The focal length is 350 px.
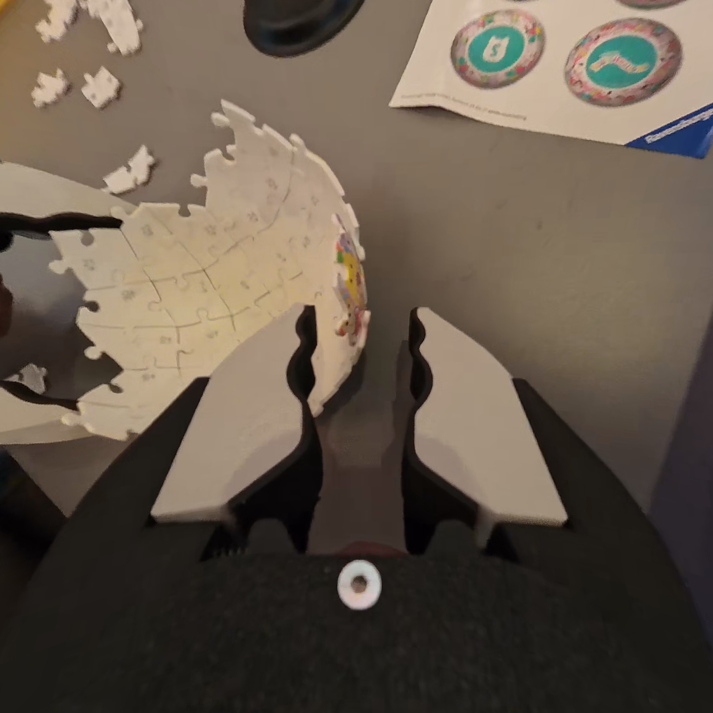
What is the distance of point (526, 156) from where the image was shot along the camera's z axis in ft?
0.537

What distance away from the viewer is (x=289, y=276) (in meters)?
0.162

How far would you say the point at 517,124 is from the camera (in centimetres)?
16.7

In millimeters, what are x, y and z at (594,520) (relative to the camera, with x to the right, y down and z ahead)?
(41, 28, 62)

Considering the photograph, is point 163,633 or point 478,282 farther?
point 478,282

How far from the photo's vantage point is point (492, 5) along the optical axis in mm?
177

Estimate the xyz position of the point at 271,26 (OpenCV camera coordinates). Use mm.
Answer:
(-52, -206, 210)

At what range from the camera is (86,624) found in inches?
2.01

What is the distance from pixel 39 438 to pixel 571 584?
0.611 feet

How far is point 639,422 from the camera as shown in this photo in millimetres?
138

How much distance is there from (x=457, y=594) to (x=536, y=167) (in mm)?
181

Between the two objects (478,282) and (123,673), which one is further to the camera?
(478,282)

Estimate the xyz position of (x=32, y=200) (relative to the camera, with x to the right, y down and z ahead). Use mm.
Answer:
(-135, -66, 148)

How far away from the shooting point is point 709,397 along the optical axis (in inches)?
5.17

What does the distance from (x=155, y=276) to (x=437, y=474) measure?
0.536 feet

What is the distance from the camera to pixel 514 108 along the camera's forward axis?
0.552 ft

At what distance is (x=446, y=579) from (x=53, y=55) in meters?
0.473

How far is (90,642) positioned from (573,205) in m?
0.200

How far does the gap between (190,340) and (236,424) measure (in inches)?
4.53

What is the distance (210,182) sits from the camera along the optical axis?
0.513 feet

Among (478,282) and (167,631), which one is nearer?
(167,631)
